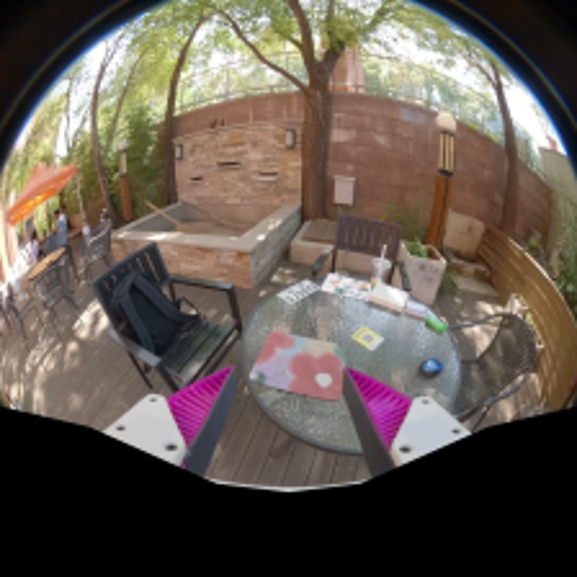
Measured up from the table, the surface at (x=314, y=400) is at 0.00 meters.
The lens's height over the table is 0.53 meters.
